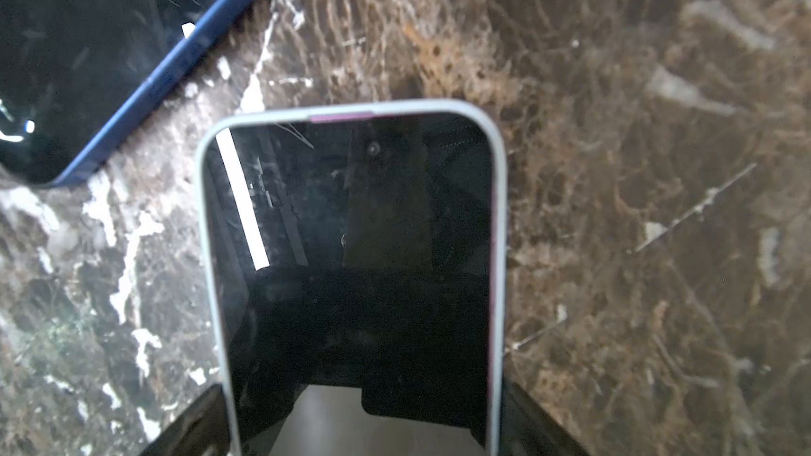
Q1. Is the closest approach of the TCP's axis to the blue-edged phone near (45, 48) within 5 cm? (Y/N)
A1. N.

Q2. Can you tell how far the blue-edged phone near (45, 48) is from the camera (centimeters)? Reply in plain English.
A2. I'd say 7.7 cm.

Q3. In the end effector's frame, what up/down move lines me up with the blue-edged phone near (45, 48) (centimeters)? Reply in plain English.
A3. Move the gripper 8.7 cm up.

